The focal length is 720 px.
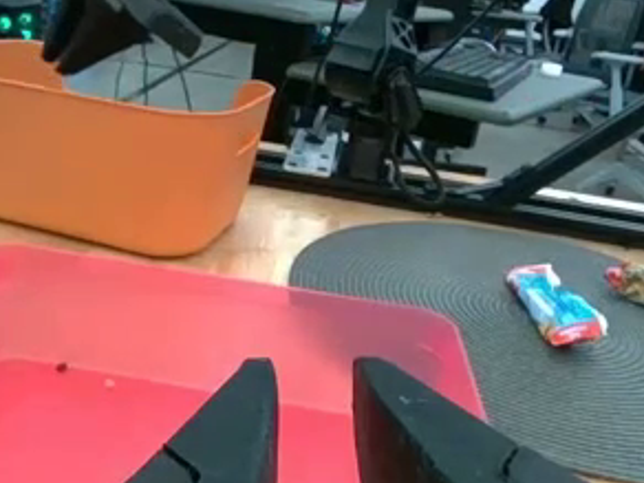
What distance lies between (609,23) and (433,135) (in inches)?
165.36

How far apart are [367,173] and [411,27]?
0.499 ft

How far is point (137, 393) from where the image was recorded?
380 mm

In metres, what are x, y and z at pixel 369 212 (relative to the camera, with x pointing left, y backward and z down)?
(-0.046, -0.740, -0.029)

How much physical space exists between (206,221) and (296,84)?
586 mm

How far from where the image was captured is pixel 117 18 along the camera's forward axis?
1.666 ft

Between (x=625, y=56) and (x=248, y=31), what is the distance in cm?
365.6

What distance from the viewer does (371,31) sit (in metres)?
0.697

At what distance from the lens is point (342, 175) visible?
2.551ft

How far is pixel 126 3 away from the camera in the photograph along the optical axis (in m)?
0.471

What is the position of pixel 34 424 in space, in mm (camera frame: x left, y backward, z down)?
(144, -341, 92)

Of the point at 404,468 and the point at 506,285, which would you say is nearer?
the point at 404,468

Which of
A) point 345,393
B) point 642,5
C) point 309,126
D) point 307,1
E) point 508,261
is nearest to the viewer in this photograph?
point 345,393

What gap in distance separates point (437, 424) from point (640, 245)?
2.490 feet

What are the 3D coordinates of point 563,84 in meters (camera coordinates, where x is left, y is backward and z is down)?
(-0.404, -1.264, -0.265)

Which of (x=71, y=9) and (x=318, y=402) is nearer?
(x=318, y=402)

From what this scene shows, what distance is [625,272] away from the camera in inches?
25.06

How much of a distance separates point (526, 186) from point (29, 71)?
518mm

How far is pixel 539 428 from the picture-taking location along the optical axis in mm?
421

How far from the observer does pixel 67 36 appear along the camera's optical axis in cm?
52.3

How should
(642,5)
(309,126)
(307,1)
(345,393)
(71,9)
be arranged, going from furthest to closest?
(642,5), (307,1), (309,126), (71,9), (345,393)

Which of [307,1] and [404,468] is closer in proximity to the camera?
[404,468]

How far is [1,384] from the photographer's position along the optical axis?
0.363 metres
